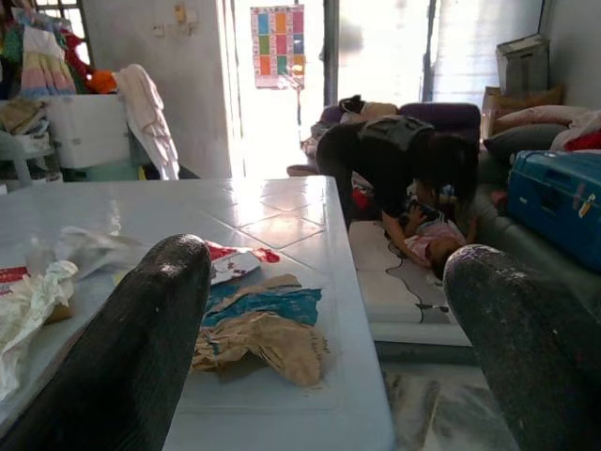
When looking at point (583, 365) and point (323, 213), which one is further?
point (323, 213)

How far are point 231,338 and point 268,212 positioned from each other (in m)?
0.426

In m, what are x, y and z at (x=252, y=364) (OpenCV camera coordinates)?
(-0.040, 0.109, 0.291)

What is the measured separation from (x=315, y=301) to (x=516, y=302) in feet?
0.881

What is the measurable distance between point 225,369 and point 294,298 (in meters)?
0.082

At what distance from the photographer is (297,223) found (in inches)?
24.78

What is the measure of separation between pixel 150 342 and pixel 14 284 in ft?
1.439

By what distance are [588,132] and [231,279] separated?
1680mm

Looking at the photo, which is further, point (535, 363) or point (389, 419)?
point (389, 419)

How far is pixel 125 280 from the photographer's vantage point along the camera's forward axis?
2.98 inches

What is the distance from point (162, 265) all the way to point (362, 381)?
234 mm

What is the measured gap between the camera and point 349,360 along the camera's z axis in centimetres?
29.8

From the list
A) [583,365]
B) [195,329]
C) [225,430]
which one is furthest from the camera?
[225,430]

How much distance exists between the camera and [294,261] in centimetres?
47.9

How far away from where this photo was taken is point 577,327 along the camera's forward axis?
2.49 inches

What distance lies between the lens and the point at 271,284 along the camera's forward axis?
35.5 centimetres

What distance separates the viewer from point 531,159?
54.73 inches

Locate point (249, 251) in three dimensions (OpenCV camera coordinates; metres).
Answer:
(-0.063, 0.033, 0.438)

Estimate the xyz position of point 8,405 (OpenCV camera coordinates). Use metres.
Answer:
(-0.200, 0.124, 0.256)

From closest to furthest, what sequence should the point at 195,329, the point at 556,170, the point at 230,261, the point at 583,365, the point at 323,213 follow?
1. the point at 583,365
2. the point at 195,329
3. the point at 230,261
4. the point at 323,213
5. the point at 556,170

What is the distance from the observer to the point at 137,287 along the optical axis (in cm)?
7.2

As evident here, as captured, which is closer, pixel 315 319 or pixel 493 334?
pixel 493 334

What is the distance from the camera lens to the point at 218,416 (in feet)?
0.804
